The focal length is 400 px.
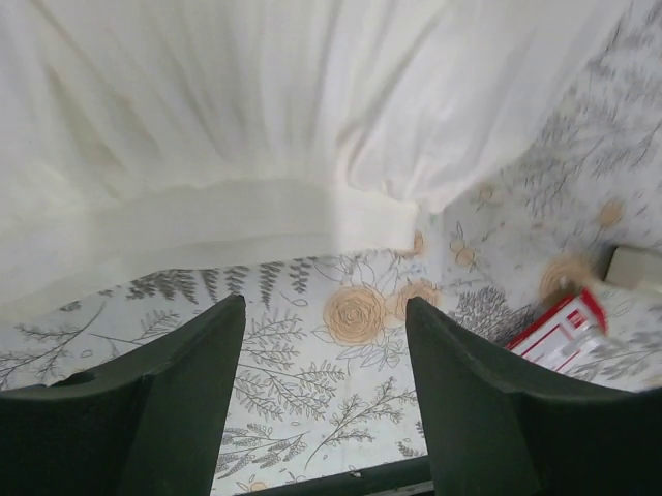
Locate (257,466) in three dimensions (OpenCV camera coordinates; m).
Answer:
(-0.052, 0.144, 0.269)

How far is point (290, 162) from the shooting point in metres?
0.200

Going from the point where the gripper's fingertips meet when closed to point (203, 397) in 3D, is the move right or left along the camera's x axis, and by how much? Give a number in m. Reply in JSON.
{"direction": "left", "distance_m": 0.030}

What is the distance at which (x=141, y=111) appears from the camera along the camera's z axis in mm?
178

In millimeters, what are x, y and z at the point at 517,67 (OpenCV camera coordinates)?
(98, -99, 212)

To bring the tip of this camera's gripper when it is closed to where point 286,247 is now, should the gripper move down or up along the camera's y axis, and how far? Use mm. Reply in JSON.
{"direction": "up", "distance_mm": 22}

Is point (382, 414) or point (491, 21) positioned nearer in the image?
point (491, 21)

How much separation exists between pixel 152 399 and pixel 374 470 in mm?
250

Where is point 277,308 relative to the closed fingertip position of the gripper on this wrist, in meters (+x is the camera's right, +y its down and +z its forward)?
(-0.031, 0.015, 0.101)

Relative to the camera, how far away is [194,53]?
18.4cm

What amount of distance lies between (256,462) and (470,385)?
232 millimetres

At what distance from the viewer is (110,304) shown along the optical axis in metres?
0.238

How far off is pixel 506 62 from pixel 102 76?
0.197 meters

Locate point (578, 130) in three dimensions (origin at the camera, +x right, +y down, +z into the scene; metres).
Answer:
(0.155, -0.078, 0.251)

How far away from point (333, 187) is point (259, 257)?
56 millimetres

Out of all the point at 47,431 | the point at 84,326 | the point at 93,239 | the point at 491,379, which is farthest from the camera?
the point at 84,326

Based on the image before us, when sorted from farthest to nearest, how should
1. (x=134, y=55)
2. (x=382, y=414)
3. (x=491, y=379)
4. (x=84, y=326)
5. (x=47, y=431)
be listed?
1. (x=382, y=414)
2. (x=84, y=326)
3. (x=134, y=55)
4. (x=491, y=379)
5. (x=47, y=431)

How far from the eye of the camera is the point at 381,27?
0.633 ft

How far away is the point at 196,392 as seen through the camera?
0.098 metres

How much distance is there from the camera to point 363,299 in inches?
10.05

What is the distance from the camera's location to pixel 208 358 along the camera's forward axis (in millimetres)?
107

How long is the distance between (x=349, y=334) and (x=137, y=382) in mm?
194

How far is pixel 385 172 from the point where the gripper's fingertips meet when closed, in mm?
84

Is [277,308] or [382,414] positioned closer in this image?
[277,308]

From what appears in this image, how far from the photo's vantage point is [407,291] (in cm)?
25.8

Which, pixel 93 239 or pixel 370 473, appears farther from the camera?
pixel 370 473

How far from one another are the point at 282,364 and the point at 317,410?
0.134 ft
